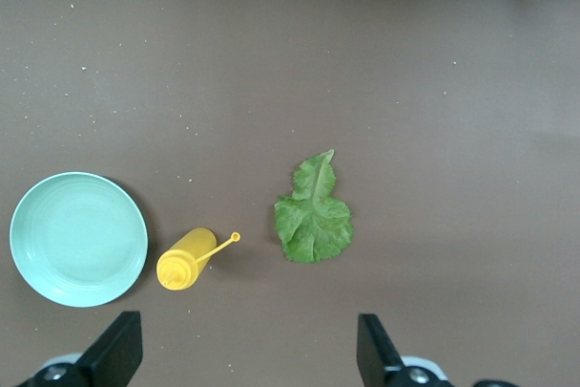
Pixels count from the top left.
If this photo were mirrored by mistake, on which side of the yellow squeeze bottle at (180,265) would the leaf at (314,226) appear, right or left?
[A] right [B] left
[B] left
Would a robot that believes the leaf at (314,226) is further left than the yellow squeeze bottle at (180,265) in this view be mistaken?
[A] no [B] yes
[B] yes
